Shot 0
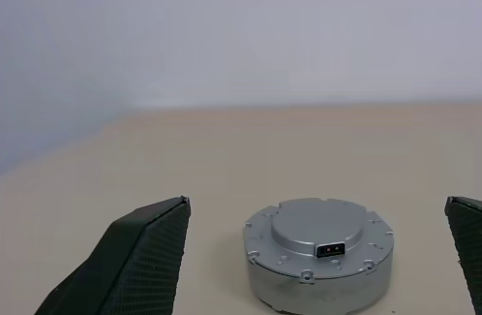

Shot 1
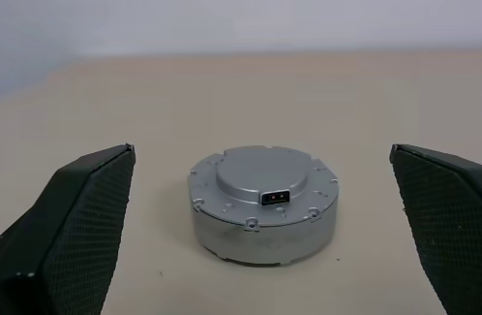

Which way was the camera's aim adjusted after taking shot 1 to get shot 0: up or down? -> Up.
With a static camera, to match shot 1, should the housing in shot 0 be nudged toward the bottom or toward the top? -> Toward the top.
